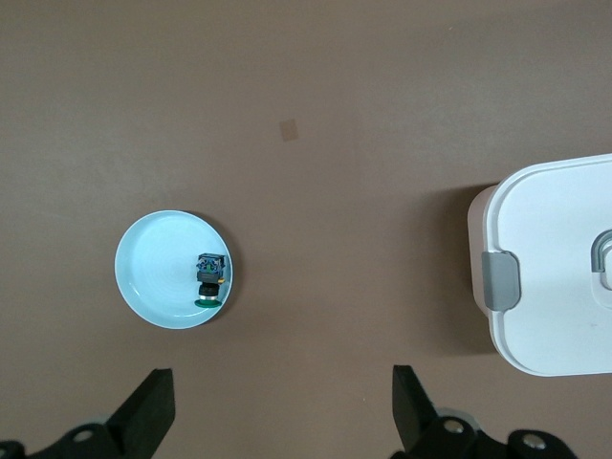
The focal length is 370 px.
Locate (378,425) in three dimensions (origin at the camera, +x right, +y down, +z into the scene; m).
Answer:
(0.110, 0.306, 0.589)

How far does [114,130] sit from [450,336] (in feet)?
1.974

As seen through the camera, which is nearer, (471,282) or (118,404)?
(471,282)

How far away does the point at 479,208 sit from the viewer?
0.438 meters

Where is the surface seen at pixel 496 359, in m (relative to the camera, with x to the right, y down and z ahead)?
(0.286, 0.191, 0.561)

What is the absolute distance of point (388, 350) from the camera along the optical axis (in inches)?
22.53

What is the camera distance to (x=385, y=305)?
0.564m

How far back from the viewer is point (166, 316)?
0.586 metres

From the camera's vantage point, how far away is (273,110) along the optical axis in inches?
21.27

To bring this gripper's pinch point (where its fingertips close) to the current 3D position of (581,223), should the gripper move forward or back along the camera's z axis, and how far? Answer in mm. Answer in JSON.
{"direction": "forward", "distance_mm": 218}

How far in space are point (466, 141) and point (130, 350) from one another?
2.020 feet

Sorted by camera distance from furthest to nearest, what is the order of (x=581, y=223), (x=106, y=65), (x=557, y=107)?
(x=106, y=65)
(x=557, y=107)
(x=581, y=223)

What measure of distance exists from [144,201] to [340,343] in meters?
0.376

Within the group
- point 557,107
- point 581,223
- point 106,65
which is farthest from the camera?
point 106,65

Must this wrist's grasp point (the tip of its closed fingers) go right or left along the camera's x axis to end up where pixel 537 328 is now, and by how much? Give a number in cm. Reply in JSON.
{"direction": "right", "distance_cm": 25.8}

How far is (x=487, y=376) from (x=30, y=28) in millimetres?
871

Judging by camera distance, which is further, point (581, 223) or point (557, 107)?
point (557, 107)

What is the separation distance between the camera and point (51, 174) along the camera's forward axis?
1.899ft

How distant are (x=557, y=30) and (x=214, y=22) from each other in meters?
0.477

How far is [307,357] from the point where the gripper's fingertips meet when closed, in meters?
0.440

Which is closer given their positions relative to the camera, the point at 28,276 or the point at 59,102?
the point at 59,102

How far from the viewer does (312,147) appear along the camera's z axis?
54.3 cm

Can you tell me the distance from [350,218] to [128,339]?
0.411m

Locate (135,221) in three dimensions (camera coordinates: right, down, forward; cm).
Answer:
(-27.2, -1.9, 57.9)

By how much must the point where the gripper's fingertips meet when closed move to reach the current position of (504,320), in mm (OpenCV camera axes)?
(222, 32, 235)

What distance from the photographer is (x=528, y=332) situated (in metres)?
0.398

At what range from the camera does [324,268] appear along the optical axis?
564mm
